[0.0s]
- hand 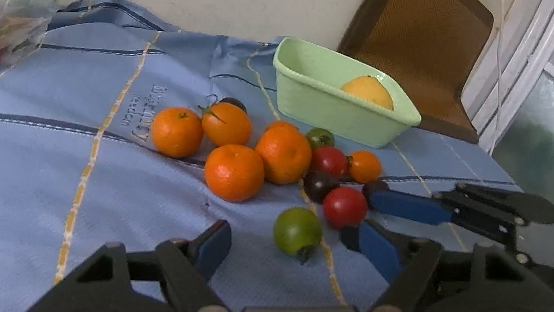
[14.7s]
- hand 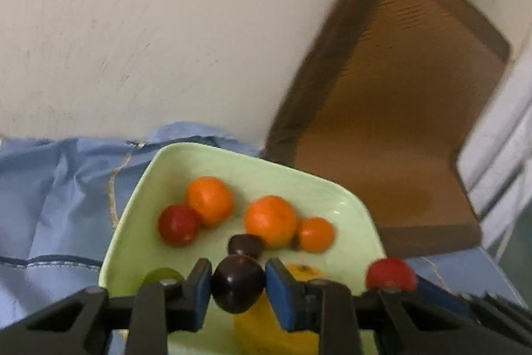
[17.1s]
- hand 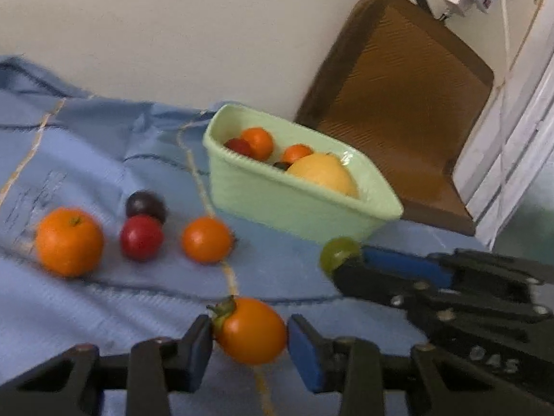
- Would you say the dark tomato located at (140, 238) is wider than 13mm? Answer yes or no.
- Yes.
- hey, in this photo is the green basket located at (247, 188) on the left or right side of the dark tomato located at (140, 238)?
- Right.
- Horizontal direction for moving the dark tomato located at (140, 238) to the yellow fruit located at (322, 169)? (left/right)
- Right.
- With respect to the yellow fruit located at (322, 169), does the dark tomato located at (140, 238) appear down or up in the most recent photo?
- Down.
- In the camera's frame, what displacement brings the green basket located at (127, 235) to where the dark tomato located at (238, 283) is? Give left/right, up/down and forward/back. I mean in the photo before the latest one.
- 62mm to the right, 15mm down and 37mm back.
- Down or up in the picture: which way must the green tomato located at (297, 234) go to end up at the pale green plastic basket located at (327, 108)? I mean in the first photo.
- Up.
